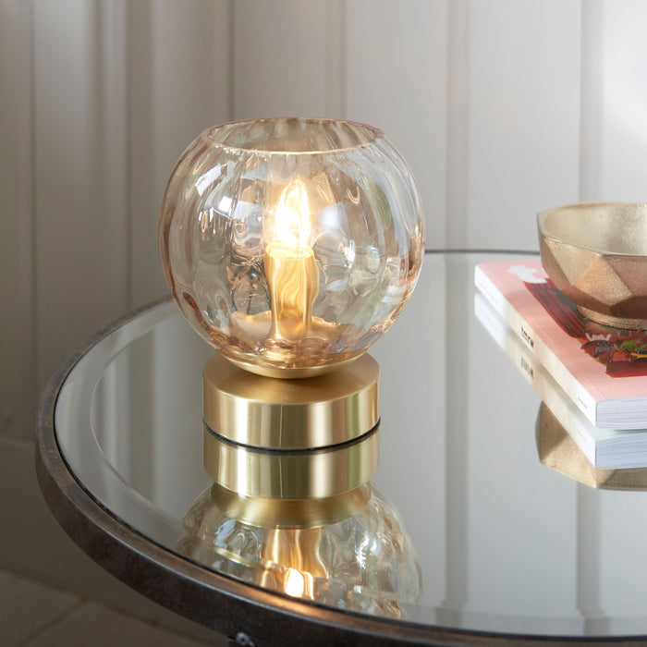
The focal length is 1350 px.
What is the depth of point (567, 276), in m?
0.874
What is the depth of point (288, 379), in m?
0.795
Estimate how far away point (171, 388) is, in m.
0.874
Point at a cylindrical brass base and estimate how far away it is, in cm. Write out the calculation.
Pixel: (290, 405)
Edges: (203, 405), (377, 405)
Span in pixels = 377 - 203 = 174 px
Physical span: about 10.0 cm
Depth = focal length * physical span / span in pixels = 1350 * 10.0 / 174 = 77.6 cm
